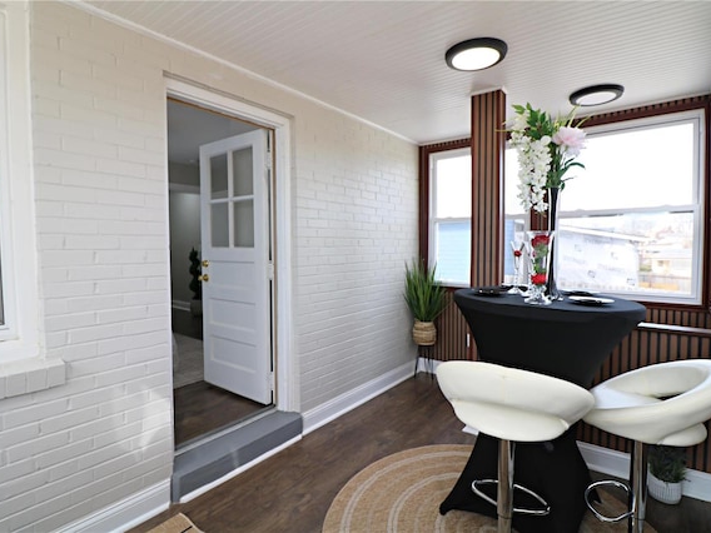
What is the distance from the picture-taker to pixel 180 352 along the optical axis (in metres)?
4.76

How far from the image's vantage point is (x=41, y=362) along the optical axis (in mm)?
1721

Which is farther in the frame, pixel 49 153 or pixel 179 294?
pixel 179 294

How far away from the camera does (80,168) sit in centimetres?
183

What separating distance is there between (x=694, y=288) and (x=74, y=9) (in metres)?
4.37

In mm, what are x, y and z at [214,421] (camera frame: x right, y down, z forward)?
(-1067, 1167, 2948)

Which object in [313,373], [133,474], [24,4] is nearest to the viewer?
[24,4]

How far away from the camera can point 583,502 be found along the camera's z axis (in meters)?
1.97

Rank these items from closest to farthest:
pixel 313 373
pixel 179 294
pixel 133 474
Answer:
pixel 133 474
pixel 313 373
pixel 179 294

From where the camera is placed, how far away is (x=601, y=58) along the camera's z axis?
247 cm

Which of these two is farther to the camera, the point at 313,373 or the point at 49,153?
the point at 313,373

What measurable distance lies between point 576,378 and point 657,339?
103cm

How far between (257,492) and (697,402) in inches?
85.5

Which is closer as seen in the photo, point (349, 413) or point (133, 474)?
point (133, 474)

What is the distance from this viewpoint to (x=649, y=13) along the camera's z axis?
1984 mm

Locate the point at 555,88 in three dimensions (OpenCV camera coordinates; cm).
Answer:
(146, -131, 294)

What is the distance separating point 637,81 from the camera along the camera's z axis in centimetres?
283

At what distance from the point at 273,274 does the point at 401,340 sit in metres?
1.78

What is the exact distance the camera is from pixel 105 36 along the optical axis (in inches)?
74.6

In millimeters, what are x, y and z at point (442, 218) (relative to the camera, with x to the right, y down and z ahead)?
(966, -539, 4441)

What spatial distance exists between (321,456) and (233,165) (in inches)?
92.6

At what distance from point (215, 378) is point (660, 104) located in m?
4.39

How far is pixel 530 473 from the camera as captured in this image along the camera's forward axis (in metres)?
1.98
